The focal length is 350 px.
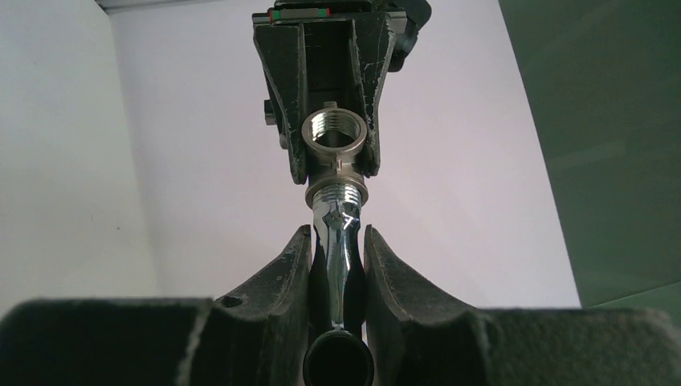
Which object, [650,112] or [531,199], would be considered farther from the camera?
[650,112]

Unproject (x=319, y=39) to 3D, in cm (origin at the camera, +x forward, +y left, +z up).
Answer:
(17.5, 1.2, 7.8)

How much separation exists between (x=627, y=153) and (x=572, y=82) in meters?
0.38

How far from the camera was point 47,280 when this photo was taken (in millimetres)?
404

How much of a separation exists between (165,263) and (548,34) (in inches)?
67.27

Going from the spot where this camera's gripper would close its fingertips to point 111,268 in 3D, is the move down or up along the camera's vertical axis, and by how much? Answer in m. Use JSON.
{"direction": "down", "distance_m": 0.103}

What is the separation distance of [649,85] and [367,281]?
1.77 meters

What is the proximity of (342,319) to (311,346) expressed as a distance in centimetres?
1.2

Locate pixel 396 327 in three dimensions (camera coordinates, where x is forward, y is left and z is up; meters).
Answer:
(0.064, -0.010, -0.025)

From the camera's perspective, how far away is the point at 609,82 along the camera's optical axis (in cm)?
140.9

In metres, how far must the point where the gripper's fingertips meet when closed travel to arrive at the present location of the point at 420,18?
0.22

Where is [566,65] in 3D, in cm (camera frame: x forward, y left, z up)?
(148.7, -96.9, 55.4)

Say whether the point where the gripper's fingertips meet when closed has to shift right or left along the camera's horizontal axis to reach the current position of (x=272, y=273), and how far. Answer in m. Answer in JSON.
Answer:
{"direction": "left", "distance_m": 0.018}

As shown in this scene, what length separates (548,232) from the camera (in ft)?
2.75

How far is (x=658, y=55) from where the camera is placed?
4.321 ft

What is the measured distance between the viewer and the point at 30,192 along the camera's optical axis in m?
0.41

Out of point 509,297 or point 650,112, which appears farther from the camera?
point 650,112

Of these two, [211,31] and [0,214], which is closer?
[0,214]

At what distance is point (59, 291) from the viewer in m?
0.42

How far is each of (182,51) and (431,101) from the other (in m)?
0.59

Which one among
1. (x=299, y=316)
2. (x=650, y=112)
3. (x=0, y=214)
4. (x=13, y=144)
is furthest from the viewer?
(x=650, y=112)

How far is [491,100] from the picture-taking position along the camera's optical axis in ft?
2.83

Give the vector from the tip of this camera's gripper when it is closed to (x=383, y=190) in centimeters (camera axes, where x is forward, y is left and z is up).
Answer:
(64.3, -9.3, 2.2)

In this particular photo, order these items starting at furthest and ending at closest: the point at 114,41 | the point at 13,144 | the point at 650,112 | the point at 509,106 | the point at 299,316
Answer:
the point at 650,112 > the point at 509,106 > the point at 114,41 > the point at 13,144 > the point at 299,316

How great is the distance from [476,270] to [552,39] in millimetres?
1250

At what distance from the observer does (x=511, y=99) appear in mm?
873

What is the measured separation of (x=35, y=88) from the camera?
455 millimetres
